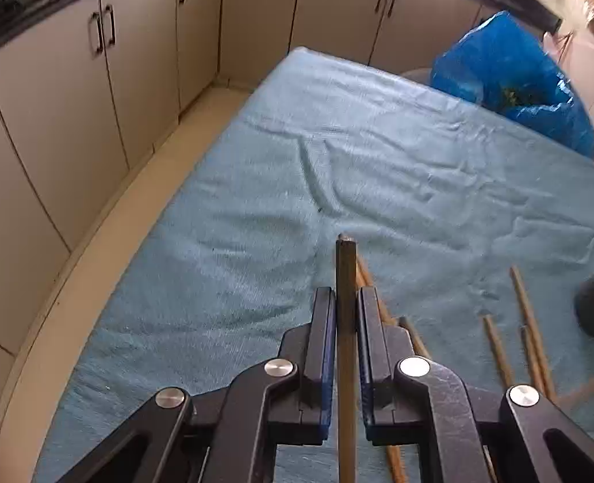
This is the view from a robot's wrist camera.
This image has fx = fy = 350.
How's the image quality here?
The image is a bit soft and grainy, but the main items are still easy to make out.

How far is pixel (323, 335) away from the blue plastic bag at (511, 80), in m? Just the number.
0.874

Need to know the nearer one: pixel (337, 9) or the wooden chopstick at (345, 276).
wooden chopstick at (345, 276)

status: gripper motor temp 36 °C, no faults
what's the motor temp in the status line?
36 °C

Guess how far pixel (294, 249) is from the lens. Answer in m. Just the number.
0.308

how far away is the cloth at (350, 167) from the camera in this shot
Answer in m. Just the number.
0.378

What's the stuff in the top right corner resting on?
A crumpled blue plastic bag is resting on the blue cloth there.

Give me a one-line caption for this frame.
A black two-fingered gripper holds a thin wooden stick upright over a covered table in a kitchen.

